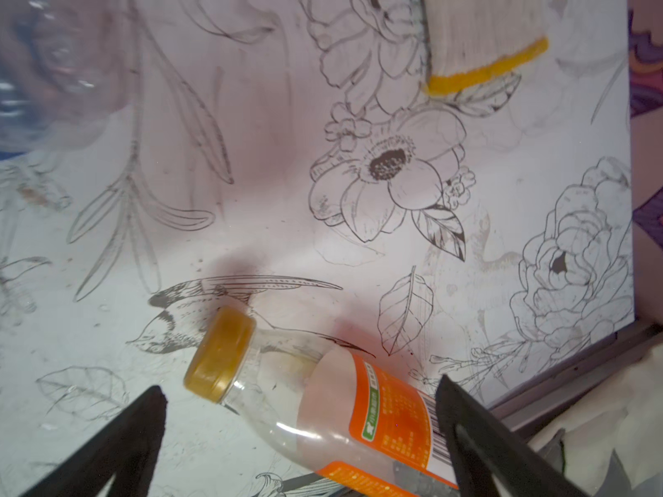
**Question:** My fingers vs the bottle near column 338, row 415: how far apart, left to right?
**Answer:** 0.017 m right.

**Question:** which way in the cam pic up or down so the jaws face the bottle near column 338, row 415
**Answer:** Down.

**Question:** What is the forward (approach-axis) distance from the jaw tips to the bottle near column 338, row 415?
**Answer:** About 0.023 m.

